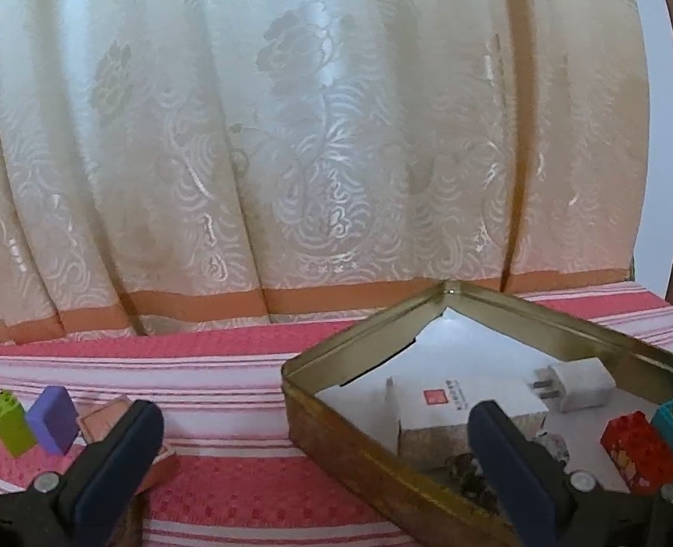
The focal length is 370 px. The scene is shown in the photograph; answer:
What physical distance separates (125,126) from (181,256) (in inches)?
5.56

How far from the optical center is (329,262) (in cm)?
36.0

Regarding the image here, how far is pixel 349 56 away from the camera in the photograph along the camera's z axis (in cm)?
27.8

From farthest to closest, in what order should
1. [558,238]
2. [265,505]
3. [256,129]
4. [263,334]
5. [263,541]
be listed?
[558,238]
[263,334]
[256,129]
[265,505]
[263,541]

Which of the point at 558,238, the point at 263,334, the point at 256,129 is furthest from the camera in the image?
the point at 558,238

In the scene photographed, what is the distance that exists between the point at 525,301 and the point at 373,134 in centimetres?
19.4

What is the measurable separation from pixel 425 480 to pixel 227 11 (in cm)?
38.0

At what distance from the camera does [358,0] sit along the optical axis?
25.8 cm

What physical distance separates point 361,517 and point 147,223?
0.314m

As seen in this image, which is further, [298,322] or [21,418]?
[298,322]

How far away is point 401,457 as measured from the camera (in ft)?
0.508

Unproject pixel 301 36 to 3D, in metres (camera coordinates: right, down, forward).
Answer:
(-0.027, -0.207, 0.271)

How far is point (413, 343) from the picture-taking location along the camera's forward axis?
31.1cm

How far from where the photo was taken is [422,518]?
5.36 inches

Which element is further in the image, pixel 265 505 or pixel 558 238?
pixel 558 238

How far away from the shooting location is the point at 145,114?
0.272 m

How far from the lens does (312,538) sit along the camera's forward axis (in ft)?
0.494

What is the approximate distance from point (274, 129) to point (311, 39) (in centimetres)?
9.0

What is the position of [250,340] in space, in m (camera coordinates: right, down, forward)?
(-0.082, 0.064, 0.341)

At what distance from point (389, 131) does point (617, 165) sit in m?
0.307

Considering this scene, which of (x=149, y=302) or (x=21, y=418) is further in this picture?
(x=149, y=302)

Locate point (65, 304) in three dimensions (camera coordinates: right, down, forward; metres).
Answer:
(-0.294, 0.029, 0.320)

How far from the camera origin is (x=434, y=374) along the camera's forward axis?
27.1 centimetres
